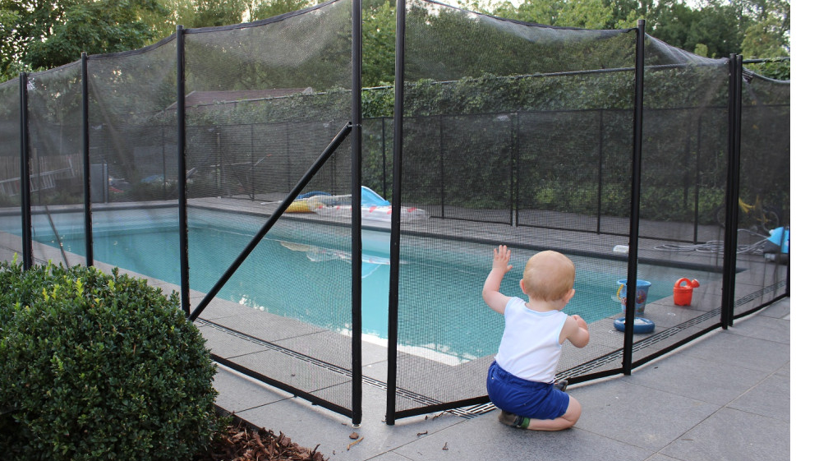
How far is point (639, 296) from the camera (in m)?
4.902
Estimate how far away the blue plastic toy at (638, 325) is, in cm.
481.2
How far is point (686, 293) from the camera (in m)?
5.121
